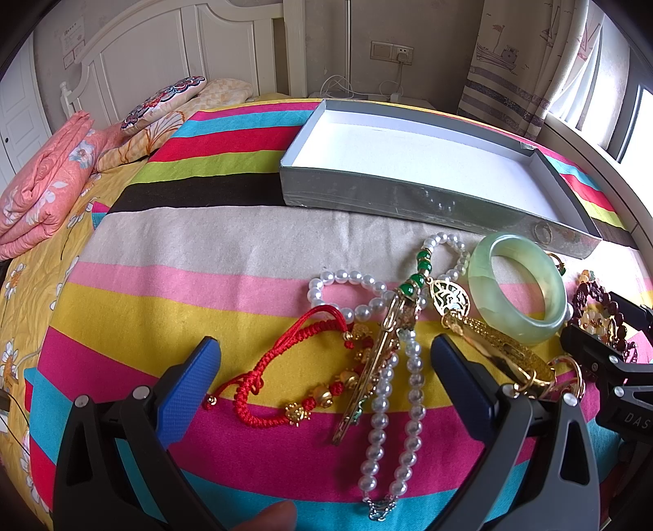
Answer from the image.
the surface at (460,210) distance to camera (mm): 148
the grey box seen at (408,200) distance to camera (mm): 152
the surface at (277,203) distance to camera (mm): 180
